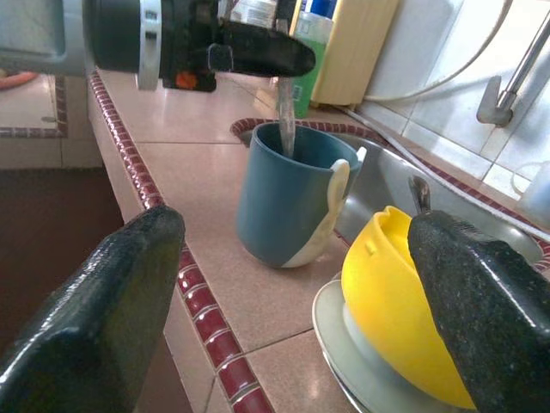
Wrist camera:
How far does the thin metal utensil located at [285, 120] lie from the point of view of this shot?
26.6 centimetres
Compute the depth of the surface at [279, 52] in camera coordinates.
22.0 centimetres
Does the surface at [510, 205] lie farther from the camera than the surface at [391, 17]?
No
What's the depth of the surface at [535, 194] in this frame?
50.1 centimetres
From the camera, how far is the surface at [491, 137]?
60.1 centimetres
